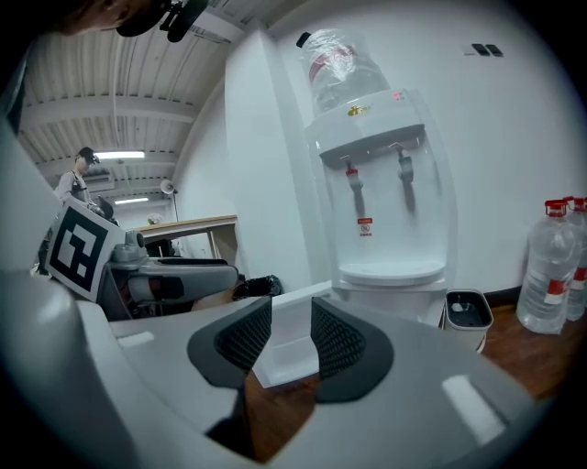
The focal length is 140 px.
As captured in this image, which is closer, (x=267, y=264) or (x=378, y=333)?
(x=378, y=333)

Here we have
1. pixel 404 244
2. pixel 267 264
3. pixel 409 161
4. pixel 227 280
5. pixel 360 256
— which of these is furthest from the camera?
pixel 267 264

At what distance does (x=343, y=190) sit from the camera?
1.021 feet

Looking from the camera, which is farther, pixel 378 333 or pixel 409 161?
pixel 409 161

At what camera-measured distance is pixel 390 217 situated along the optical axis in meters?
0.264

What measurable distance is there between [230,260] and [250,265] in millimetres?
836

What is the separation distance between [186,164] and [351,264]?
3.290 meters

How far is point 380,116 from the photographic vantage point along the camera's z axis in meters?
0.206

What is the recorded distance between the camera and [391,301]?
0.254 metres

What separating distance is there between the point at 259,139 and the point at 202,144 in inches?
68.03

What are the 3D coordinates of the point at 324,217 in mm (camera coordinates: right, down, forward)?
(75, -30, 326)

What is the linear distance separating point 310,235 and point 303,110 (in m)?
0.757

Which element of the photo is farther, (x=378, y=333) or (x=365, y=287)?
(x=365, y=287)

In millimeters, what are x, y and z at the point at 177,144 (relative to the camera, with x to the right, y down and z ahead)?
(-2494, -1853, 2173)

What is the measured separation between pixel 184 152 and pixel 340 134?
3435 millimetres

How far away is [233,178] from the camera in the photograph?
85.6 centimetres

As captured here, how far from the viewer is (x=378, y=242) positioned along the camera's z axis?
0.938ft

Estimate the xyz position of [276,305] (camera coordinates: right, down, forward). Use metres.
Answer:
(-0.039, 0.182, 0.306)

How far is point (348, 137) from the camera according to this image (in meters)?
0.254

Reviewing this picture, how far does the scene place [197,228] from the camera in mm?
1053

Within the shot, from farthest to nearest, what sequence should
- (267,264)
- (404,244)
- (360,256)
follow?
(267,264), (360,256), (404,244)

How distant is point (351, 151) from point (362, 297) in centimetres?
34.1

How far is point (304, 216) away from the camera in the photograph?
59.9cm
